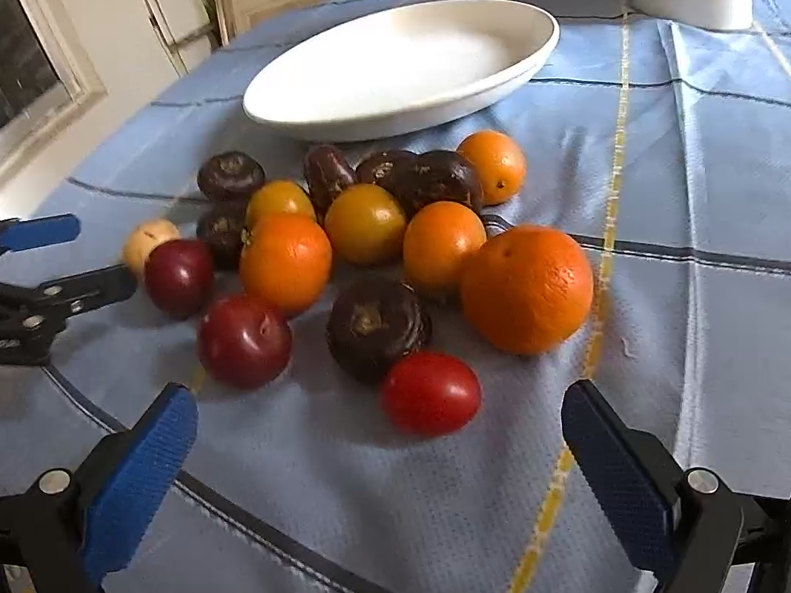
### If a robot that mixes up left and right were told to grab the one on the right in this view, which of the red fruit at [178, 272] or the small red tomato at [429, 389] would it grab?
the red fruit

### If you subtract the horizontal image position of the red fruit at [178, 272] from that of the big orange at [528, 285], measured from the left edge, is the result positive?
yes

### If I tell someone to run a cable straight from the camera to one object, which needs more cable, the red fruit at [178, 272] or the small red tomato at [429, 389]?
the red fruit

### Is a leftward sweep from the image centre the one that risks meeting the big orange at [528, 285]?
no

